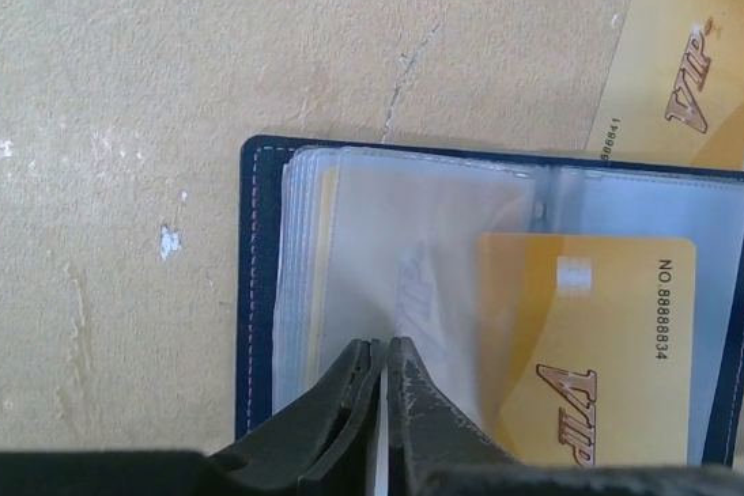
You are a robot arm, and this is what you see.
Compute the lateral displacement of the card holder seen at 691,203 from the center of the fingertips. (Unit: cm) 9.0 centimeters to the right.
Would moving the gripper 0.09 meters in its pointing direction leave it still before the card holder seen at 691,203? No.
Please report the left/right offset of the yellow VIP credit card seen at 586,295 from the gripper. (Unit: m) 0.054 meters to the right.
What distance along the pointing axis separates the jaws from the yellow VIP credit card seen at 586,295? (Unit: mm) 16 millimeters.
